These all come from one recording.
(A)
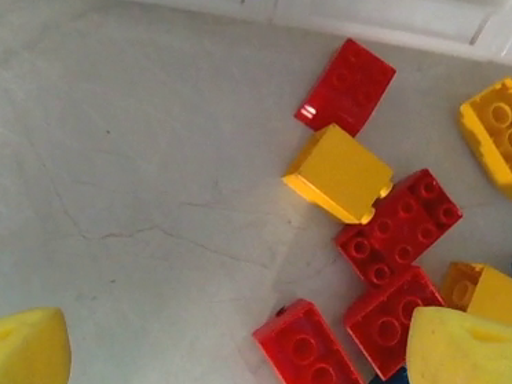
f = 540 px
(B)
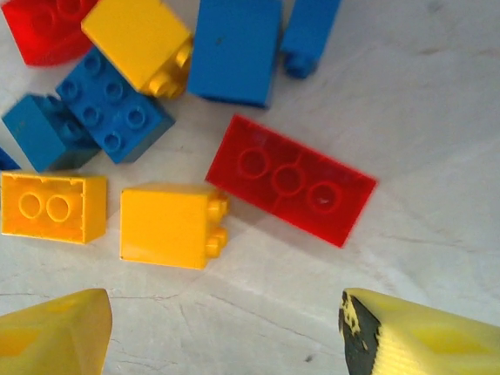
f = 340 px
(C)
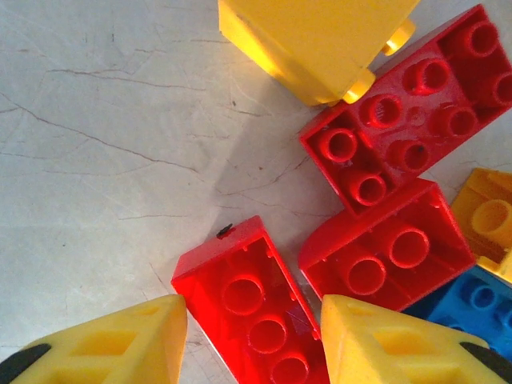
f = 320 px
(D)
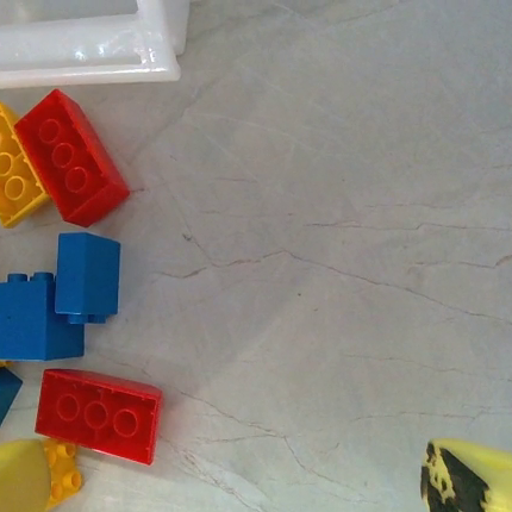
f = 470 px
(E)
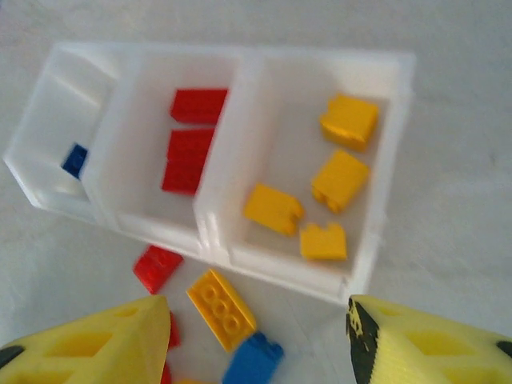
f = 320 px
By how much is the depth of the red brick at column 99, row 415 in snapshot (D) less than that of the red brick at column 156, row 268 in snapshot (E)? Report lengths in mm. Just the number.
76

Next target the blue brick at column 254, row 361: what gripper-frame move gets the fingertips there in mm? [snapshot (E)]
1 to the left; 150 down; 91 forward

